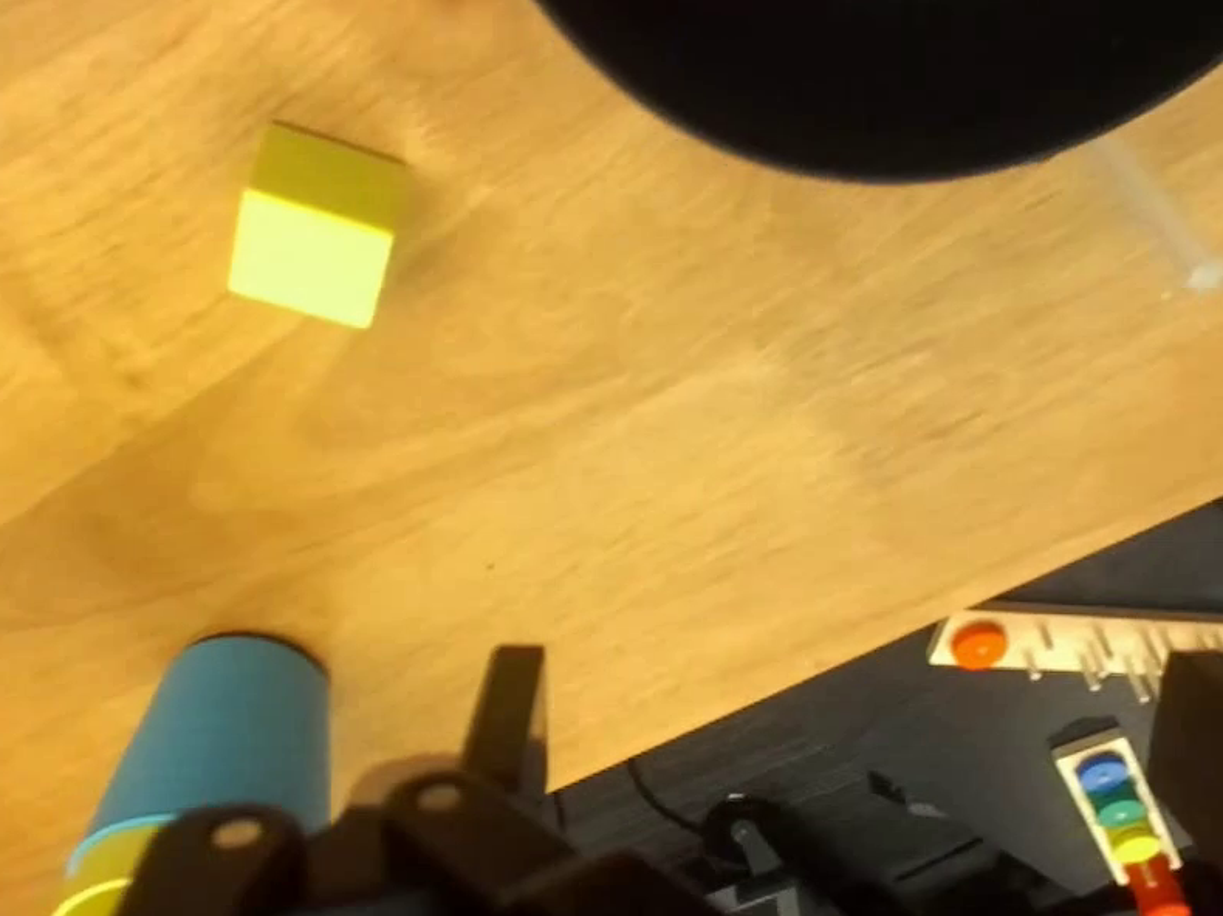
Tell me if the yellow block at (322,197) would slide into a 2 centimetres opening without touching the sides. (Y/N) N
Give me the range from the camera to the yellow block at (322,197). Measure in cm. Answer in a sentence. Relative to the camera, the yellow block at (322,197) sits at a depth of 27.1 centimetres.
